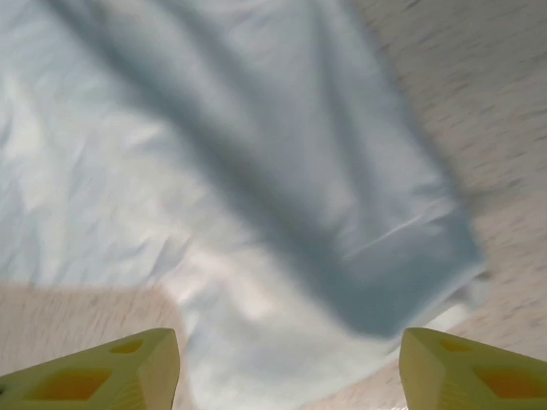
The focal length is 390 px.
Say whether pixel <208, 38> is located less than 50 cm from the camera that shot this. Yep.
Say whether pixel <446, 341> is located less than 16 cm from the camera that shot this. Yep.
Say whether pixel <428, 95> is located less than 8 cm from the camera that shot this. Nope.
